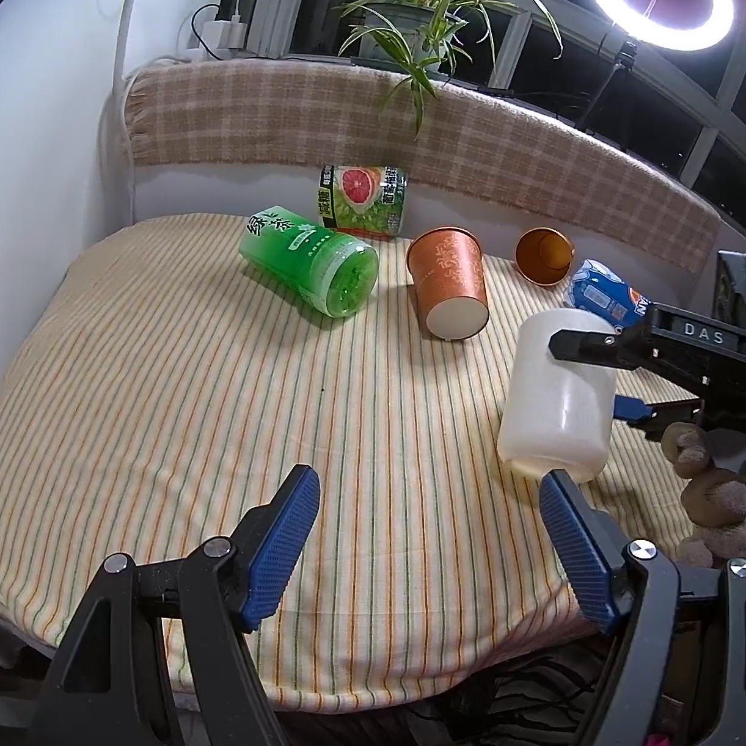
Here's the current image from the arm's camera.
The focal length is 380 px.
Q1. Which side edge of the image does the plain white cup seen at (558, 410) fail to be nearer to than the grapefruit can seen at (362, 200), right or left?
A: right
B: left
A1. B

Q2. Were the plain white cup seen at (558, 410) exchanged with an item placed at the very middle of the picture, in which direction, right or left, would the plain white cup seen at (558, 410) be carried?
A: right
B: left
A2. B

Q3. Is `depth(the grapefruit can seen at (362, 200)) - depth(the plain white cup seen at (558, 410))` negative or positive?
A: negative
B: positive
A3. B

Q4. Would an on-camera flash light the plain white cup seen at (558, 410) more strongly than the orange paper cup seen at (446, 255)?
A: no
B: yes
A4. B

Q5. Suppose a straight sweep across the picture passes the orange paper cup seen at (446, 255) and then the green bottle seen at (331, 269). Does it end on the left or right side?
A: left
B: right
A5. A

Q6. If the robot finishes with the orange paper cup seen at (446, 255) and moves on to the green bottle seen at (331, 269), is its sideways motion in the image to the left or right?
A: right
B: left
A6. B

